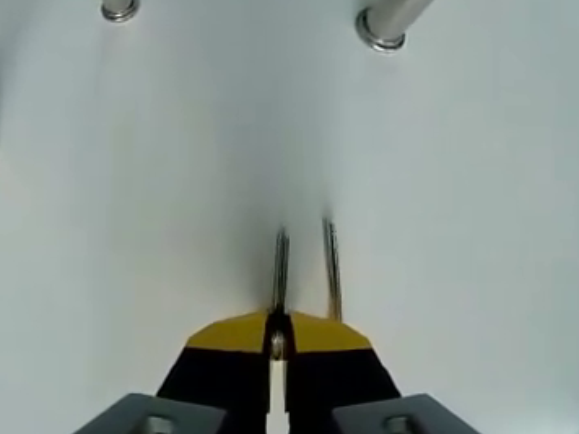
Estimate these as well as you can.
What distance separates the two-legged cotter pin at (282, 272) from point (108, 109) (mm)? 95 mm
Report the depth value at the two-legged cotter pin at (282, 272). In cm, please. 13.1 cm
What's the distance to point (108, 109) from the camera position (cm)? 11.9 cm
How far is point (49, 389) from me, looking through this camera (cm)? 10.8 cm
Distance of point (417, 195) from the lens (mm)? 145 mm
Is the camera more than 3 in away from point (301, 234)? yes
